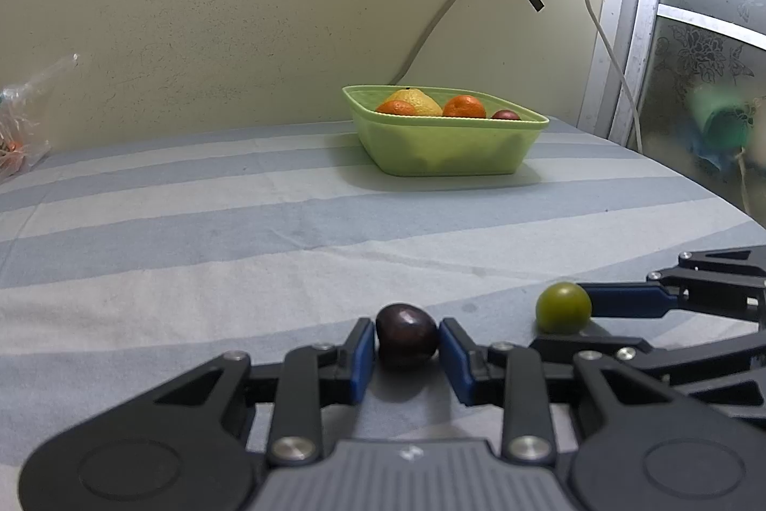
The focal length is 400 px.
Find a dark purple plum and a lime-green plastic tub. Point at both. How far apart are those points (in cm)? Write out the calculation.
Dark purple plum: at (406, 335), depth ≈ 14.6 cm
Lime-green plastic tub: at (444, 146), depth ≈ 31.2 cm
Offset across the image ≈ 11.2 cm
Depth offset = 31.2 − 14.6 = 16.6 cm
Distance = √(offset across the image² + depth offset²) = √(11.2² + 16.6²) = 20.0 cm
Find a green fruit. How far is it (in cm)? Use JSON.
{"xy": [562, 307], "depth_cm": 17.1}
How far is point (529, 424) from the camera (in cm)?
6.4
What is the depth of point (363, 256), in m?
0.22
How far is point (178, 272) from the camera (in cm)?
19.0
